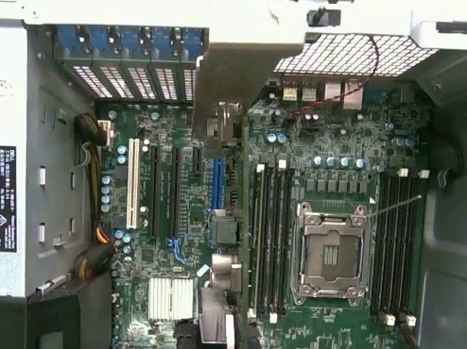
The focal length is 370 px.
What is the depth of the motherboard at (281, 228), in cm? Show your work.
Real span ≈ 31.7 cm
Opposite edges: (102, 220), (421, 235)
Apparent span = √((421 − 102)² + (235 − 220)²) = 319 px
Distance = focal length × real span / apparent span = 370 × 31.7 / 319 = 36.8 cm
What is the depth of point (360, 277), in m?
0.369
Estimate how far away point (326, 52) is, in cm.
27.6
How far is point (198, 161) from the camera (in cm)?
36.3
